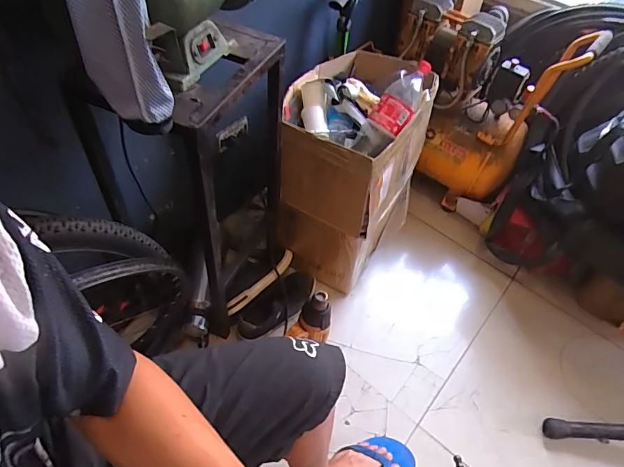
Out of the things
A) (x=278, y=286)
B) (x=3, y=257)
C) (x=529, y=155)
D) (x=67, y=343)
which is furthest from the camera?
(x=529, y=155)

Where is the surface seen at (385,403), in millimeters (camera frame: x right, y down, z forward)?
(186, 430, 1073)

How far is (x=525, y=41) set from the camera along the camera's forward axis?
4.393 ft

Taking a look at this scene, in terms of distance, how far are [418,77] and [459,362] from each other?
75.4 cm

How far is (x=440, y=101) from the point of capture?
1.295 meters

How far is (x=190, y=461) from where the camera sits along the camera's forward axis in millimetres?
358

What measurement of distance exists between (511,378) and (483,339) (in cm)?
12.3

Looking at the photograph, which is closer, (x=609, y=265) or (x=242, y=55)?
(x=242, y=55)

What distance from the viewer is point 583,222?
1.103 meters

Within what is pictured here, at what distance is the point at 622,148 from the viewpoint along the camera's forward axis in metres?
0.994

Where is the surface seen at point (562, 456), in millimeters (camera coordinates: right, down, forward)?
(607, 542, 1026)

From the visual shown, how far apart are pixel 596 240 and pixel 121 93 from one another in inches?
45.12

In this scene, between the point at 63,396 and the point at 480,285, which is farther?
the point at 480,285

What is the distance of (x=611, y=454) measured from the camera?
103.6cm

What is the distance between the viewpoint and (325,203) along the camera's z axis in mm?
1042

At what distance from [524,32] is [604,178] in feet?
1.934

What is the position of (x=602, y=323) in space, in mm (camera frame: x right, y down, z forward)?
(875, 272, 1275)

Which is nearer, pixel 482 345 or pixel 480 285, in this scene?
pixel 482 345

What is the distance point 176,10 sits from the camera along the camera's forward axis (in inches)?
21.94

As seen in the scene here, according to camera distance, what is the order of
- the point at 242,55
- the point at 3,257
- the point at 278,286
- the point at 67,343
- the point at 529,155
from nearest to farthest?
1. the point at 3,257
2. the point at 67,343
3. the point at 242,55
4. the point at 278,286
5. the point at 529,155

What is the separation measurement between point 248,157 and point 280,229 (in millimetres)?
225

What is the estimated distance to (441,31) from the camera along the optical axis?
3.945 feet

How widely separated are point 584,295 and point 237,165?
1101mm
